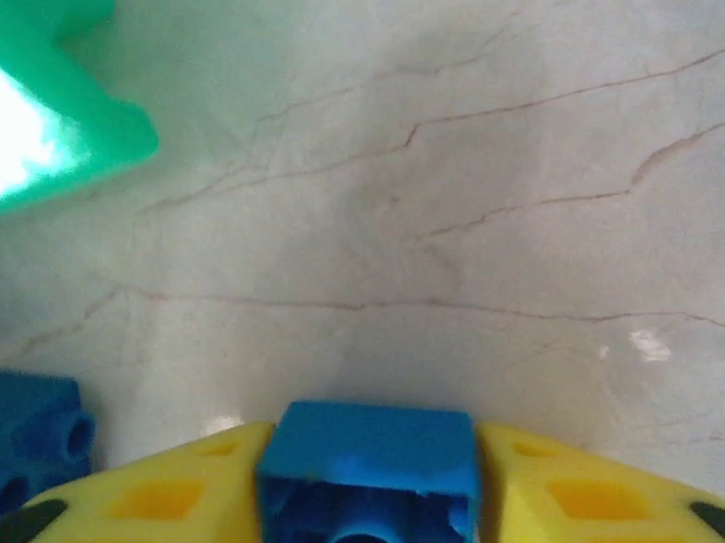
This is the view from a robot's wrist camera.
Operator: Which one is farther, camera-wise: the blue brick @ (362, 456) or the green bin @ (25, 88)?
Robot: the blue brick
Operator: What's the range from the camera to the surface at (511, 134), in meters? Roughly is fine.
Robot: 0.08 m
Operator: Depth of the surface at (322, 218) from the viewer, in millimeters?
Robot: 85 mm
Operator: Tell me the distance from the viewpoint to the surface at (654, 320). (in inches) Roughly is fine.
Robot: 3 in
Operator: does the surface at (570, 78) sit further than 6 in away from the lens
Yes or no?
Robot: no
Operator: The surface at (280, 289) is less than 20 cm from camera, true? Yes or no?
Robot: yes
